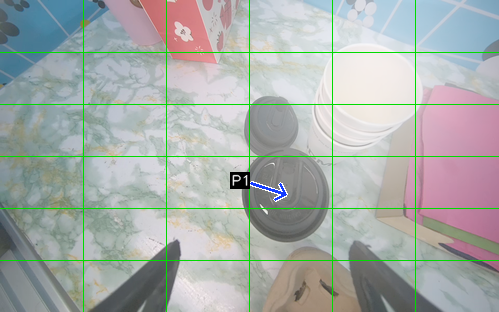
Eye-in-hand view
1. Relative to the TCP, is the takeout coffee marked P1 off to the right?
yes
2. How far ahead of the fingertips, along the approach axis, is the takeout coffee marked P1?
approx. 0.067 m
